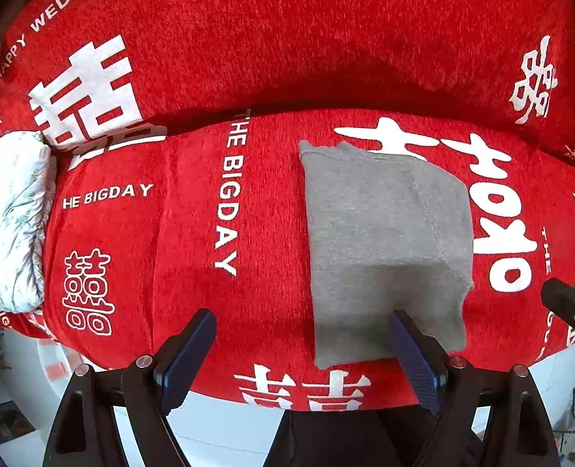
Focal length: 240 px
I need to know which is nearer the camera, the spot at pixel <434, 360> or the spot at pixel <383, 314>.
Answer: spot at pixel <434, 360>
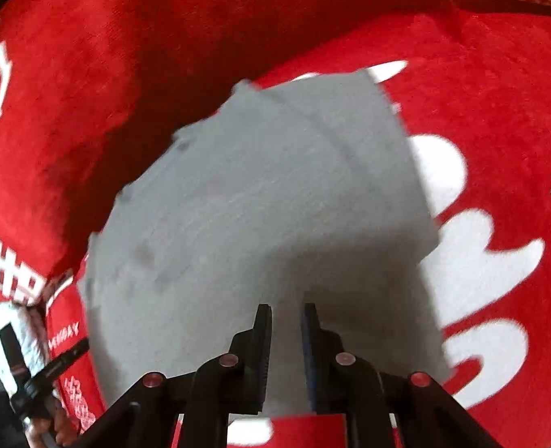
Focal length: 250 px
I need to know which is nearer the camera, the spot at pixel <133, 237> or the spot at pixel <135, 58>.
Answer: spot at pixel <135, 58>
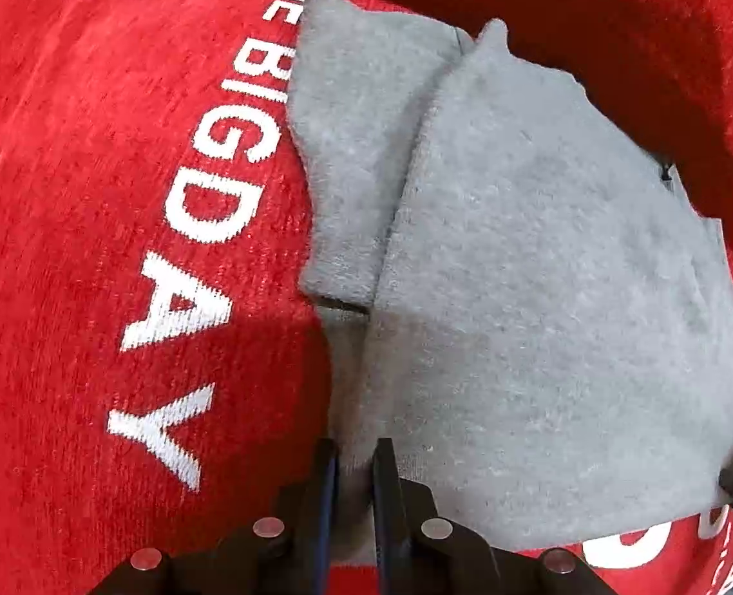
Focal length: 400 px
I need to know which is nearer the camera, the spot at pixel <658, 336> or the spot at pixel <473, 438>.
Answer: spot at pixel <473, 438>
